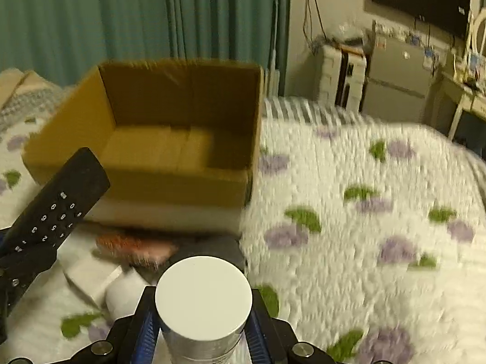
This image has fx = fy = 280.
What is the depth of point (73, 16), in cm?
100.9
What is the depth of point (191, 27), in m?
1.787
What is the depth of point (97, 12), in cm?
112.9
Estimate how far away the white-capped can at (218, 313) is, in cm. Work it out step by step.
True size ≈ 3.2 cm
Endpoints: (162, 327), (251, 305)
Size in the image = √((251 - 162)² + (327 - 305)²) = 92 px
Distance = focal length × true size / size in the image = 280 × 3.2 / 92 = 9.7 cm
